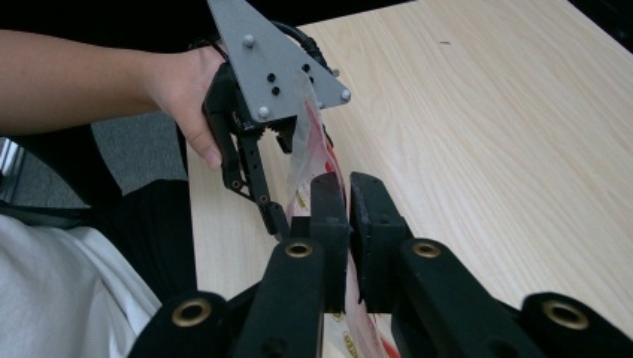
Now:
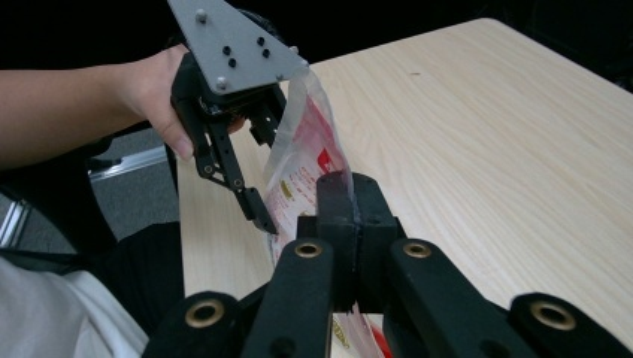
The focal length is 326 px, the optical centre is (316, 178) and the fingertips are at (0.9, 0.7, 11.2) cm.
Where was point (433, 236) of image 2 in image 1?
[445, 233]
